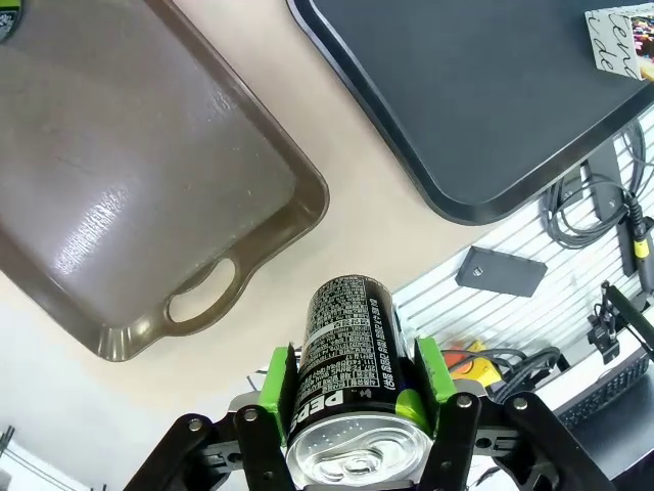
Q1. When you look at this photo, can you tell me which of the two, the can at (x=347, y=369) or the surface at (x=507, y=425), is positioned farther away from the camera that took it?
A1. can at (x=347, y=369)

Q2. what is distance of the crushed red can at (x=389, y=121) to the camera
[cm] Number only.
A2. Not in frame.

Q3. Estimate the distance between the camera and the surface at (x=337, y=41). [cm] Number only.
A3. 21.6

